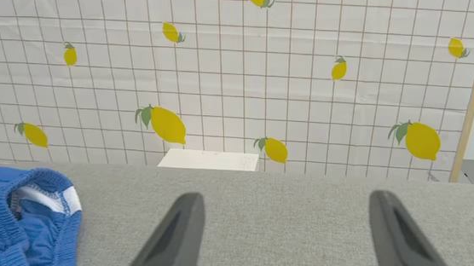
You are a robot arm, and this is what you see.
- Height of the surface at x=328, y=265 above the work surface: 0.0 cm.
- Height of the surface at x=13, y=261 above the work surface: 2.0 cm.
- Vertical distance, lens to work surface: 21.6 cm.
